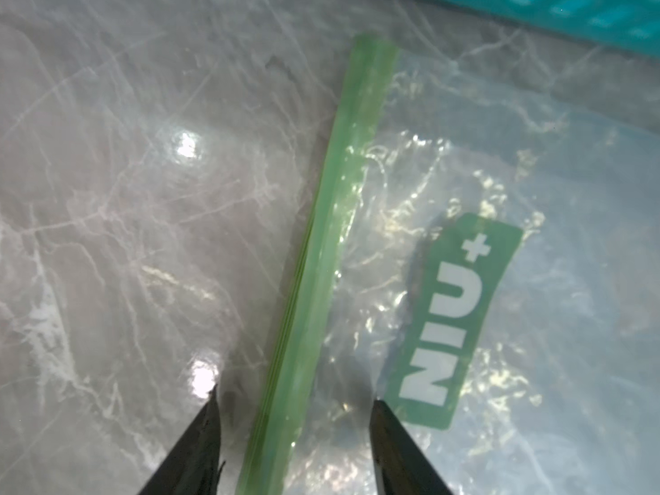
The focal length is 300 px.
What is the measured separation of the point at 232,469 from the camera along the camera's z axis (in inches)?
2.90

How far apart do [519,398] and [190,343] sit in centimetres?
11.0

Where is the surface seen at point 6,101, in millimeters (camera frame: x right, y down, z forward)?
(-100, -42, 81)

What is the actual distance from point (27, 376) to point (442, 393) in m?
0.138

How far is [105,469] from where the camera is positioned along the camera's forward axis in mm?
95

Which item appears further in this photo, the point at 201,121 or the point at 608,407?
the point at 608,407

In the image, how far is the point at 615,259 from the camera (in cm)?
10.7

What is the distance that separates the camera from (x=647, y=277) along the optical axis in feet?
0.358

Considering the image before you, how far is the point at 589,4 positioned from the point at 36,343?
17.9 centimetres

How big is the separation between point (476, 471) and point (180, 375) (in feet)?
0.342

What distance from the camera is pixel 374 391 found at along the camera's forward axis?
0.335 ft

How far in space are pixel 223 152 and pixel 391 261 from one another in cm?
6.2

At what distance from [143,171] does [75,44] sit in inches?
1.59

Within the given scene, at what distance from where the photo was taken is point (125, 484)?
0.314 feet

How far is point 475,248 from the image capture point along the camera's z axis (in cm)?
10.2

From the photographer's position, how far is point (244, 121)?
0.296 ft

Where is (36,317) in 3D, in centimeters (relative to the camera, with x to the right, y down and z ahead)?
(-9.6, 2.1, 8.8)

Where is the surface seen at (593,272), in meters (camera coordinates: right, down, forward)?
(0.083, 0.008, 0.107)

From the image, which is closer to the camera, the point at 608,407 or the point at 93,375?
the point at 93,375

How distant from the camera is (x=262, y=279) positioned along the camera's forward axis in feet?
0.312
